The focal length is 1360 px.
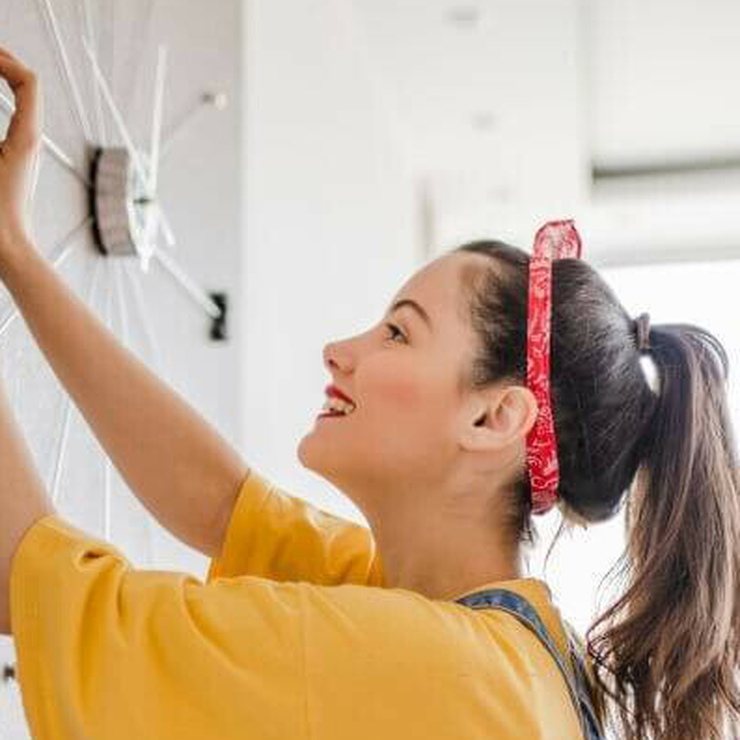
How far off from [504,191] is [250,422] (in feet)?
8.77

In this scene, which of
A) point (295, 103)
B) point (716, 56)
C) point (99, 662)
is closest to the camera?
point (99, 662)

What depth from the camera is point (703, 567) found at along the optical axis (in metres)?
1.16

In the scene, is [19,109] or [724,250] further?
[724,250]

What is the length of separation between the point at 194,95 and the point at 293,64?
752mm

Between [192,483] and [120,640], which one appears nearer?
[120,640]

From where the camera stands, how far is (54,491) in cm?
112

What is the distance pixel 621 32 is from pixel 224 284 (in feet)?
6.26

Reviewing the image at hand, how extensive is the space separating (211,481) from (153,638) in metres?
0.42

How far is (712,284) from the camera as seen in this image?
4967 mm

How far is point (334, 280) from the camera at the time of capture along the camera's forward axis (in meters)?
2.70

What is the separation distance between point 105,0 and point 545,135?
2727mm

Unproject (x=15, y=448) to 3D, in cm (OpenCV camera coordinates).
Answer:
(-21, 5, 84)

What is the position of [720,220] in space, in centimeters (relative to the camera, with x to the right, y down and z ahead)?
(122, -52, 467)

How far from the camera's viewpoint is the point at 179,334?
152 cm

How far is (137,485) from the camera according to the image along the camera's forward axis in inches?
46.6

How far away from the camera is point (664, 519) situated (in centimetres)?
119

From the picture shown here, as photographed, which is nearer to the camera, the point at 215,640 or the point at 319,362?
the point at 215,640

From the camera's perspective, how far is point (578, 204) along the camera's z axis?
4.50 meters

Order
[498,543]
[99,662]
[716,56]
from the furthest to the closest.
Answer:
[716,56] > [498,543] > [99,662]

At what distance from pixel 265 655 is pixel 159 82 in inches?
31.6

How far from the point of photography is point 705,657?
113cm

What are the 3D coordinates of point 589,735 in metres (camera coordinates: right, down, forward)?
(0.17, 0.28, 1.04)
